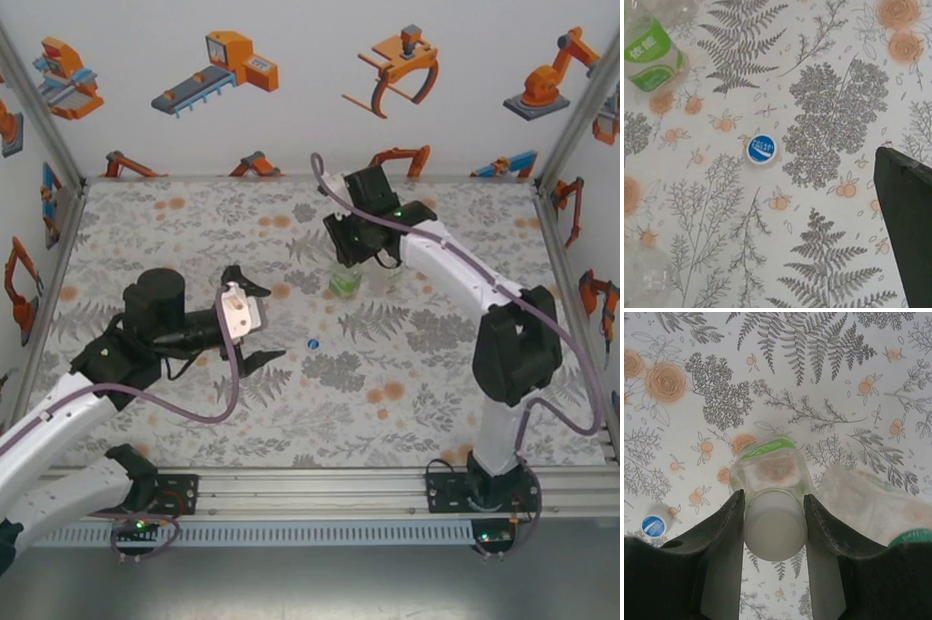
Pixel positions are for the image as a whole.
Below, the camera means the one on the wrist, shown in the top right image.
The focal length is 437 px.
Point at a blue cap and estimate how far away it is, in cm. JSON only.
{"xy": [761, 149], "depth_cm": 39.3}
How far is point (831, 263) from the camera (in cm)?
35.2
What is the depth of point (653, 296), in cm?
38.9
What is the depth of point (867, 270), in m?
0.341
